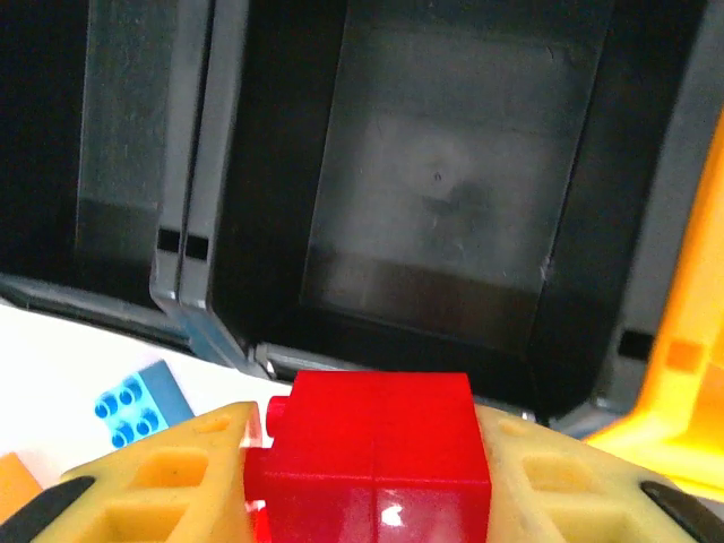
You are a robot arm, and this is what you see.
Q1. Who's closer to the camera, pixel column 488, row 335 or pixel column 95, row 370?
A1. pixel column 488, row 335

Q2. how far pixel column 326, row 55 from pixel column 241, row 293
A2. about 3.8 in

Q3. please estimate depth for the red lego at column 373, row 453
A3. about 2.9 in

